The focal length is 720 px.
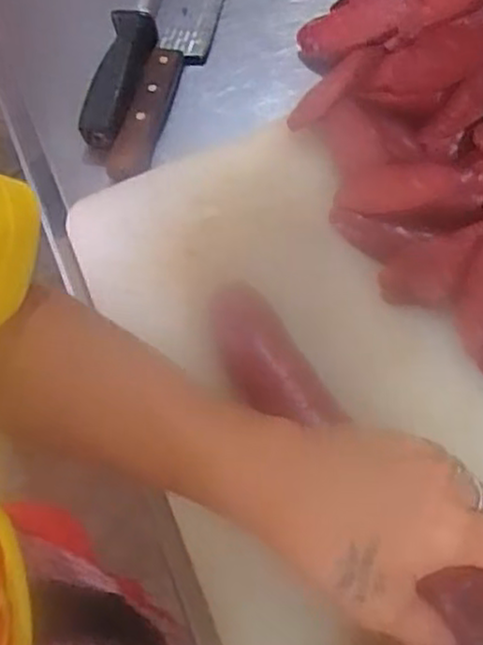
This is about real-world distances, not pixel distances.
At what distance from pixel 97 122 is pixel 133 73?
0.202 feet

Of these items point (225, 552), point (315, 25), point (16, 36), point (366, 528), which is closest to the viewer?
point (366, 528)

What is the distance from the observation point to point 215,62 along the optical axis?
22.87 inches

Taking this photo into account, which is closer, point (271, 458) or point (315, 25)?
point (271, 458)

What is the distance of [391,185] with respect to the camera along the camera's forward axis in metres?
0.451

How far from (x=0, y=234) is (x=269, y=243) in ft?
0.628

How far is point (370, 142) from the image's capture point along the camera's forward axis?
1.584 ft

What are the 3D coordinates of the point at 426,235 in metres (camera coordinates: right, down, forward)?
(0.114, -0.053, 0.434)

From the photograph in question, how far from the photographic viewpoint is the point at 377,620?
1.023 feet

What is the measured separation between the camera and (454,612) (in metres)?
0.327

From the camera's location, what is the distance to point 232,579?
38.7 cm

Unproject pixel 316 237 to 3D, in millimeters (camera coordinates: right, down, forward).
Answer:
(49, -55, 466)

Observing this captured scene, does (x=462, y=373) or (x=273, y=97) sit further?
(x=273, y=97)

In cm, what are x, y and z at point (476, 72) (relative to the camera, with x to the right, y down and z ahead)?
(15.2, -16.0, 44.1)

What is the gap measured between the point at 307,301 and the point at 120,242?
140 mm

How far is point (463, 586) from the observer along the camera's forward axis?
0.326 m

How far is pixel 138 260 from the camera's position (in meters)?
0.487

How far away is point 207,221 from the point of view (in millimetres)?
487

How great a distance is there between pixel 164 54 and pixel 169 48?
0.012 metres

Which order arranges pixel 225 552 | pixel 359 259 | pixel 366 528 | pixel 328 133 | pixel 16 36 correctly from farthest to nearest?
pixel 16 36 → pixel 328 133 → pixel 359 259 → pixel 225 552 → pixel 366 528

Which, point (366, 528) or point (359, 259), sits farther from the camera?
point (359, 259)

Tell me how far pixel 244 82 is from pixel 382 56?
11.5 cm

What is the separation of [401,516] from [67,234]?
0.315m
